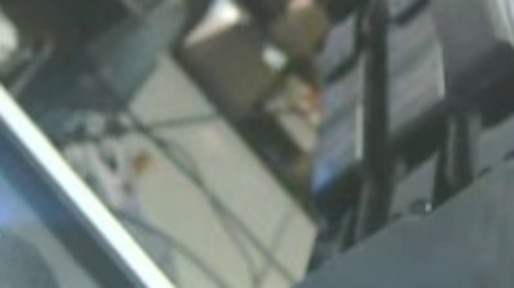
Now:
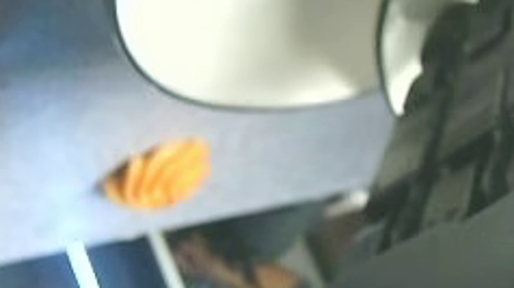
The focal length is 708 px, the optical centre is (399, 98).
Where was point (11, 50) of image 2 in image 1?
out of view
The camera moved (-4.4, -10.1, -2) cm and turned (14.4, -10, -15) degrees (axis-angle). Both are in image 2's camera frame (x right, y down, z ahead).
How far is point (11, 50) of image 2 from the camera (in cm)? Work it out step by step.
In image 1: out of view, so can't triangulate
Depth ~ 16.8 cm
